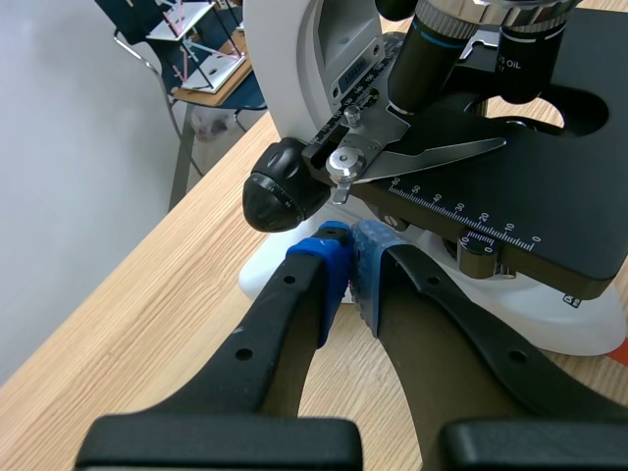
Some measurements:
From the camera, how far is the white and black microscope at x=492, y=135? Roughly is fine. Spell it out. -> six inches
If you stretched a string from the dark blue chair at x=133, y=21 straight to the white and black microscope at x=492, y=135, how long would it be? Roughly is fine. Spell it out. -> forty-nine inches
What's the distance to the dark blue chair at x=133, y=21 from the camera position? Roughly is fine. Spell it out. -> forty-three inches
